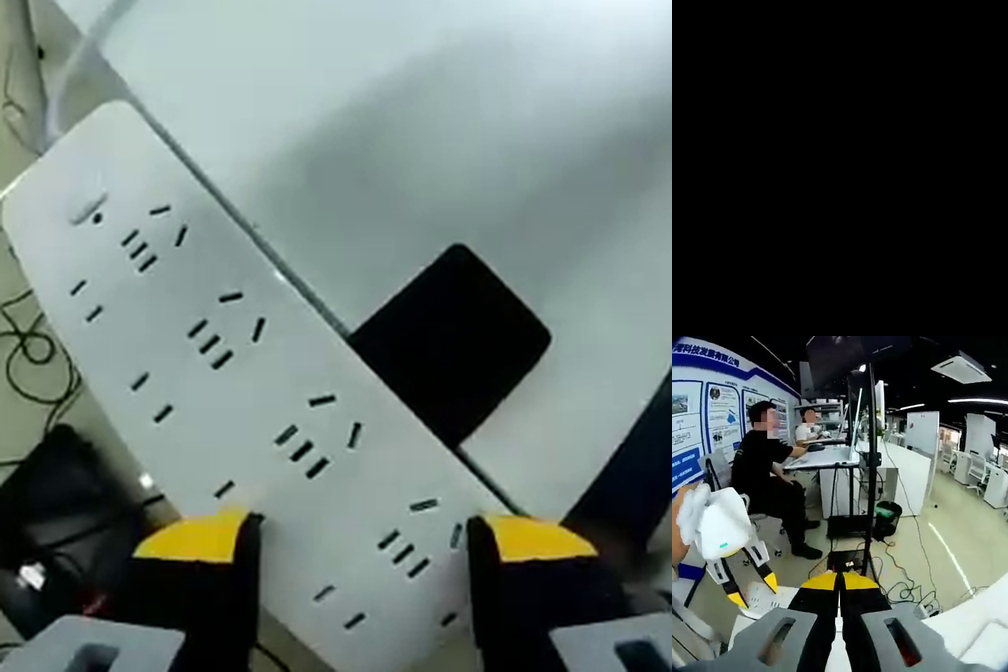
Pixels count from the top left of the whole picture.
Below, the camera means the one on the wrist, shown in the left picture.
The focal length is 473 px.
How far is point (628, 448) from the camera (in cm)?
31.1
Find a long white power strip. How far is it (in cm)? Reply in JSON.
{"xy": [214, 368], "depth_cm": 13.4}
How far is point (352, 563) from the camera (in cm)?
11.8
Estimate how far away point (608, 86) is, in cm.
20.8
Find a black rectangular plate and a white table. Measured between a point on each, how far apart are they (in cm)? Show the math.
Black rectangular plate: pixel (448, 341), depth ≈ 15.3 cm
White table: pixel (505, 54), depth ≈ 20.7 cm
Difference across the image ≈ 14.4 cm
Depth difference = 20.7 − 15.3 = 5.4 cm
Total distance = √(difference across the image² + depth difference²) = √(14.4² + 5.4²) = 15.4 cm
